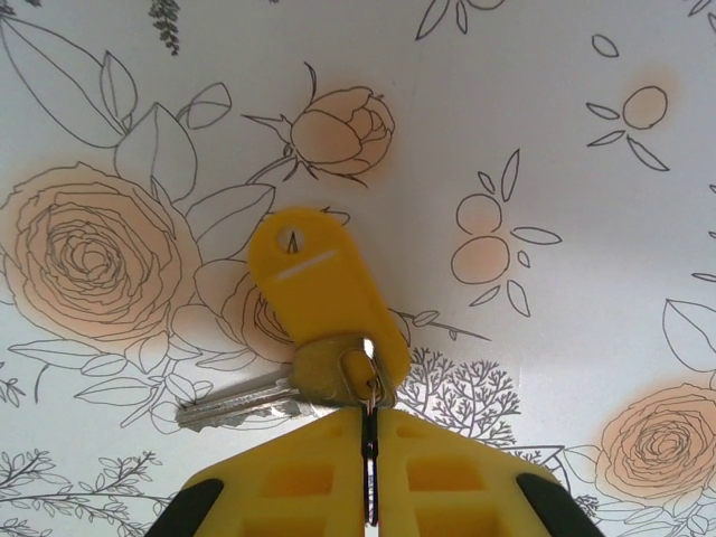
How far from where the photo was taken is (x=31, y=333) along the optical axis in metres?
0.10

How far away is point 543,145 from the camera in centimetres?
8.5

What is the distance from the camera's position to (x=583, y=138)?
0.08m

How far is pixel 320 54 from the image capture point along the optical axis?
77 mm

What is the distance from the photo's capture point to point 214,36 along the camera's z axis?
7.6cm

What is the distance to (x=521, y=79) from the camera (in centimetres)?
8.0

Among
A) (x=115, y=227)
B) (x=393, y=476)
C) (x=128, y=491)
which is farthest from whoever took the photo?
(x=128, y=491)

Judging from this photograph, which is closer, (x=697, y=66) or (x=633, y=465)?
(x=697, y=66)

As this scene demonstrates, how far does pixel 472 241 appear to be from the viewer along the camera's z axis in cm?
9.2

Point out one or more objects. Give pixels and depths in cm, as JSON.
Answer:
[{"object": "yellow-tagged silver key", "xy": [319, 302], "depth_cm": 9.4}]

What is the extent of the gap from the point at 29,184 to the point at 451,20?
0.279 ft

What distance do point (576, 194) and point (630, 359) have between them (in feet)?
0.15

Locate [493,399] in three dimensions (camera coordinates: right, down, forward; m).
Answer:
(0.033, 0.032, 0.107)

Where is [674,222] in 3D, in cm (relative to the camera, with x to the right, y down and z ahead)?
(6.6, -1.0, 9.2)

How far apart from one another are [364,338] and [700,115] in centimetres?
8.0

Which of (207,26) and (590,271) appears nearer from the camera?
(207,26)

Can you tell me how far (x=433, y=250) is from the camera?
0.09 meters
